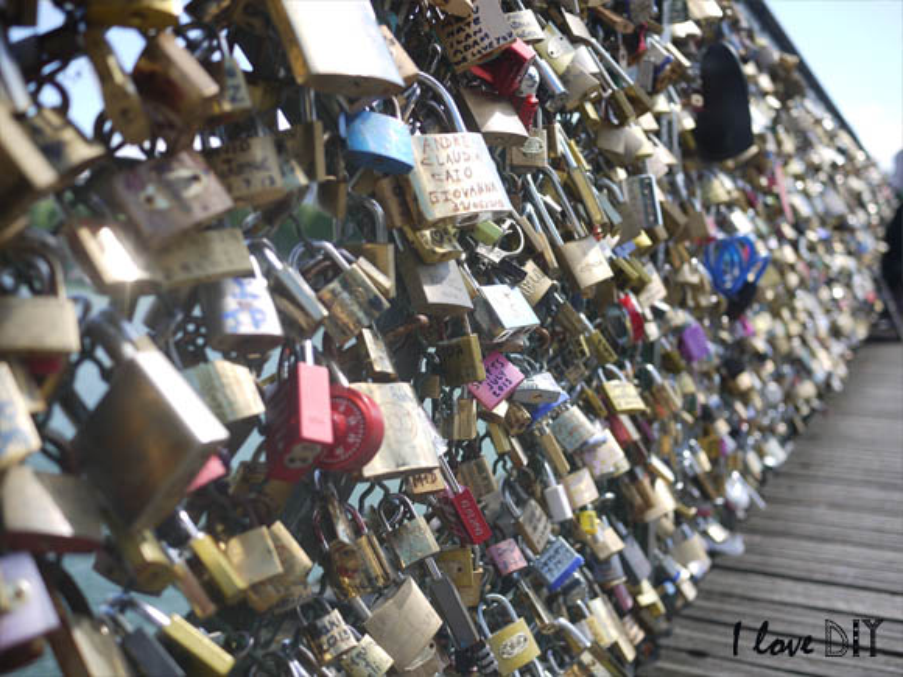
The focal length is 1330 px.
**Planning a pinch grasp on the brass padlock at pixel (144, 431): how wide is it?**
Somewhere near 5.8 cm.

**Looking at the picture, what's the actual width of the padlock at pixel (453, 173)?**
4.6 cm

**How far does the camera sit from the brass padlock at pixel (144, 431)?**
That's 51.9 cm.

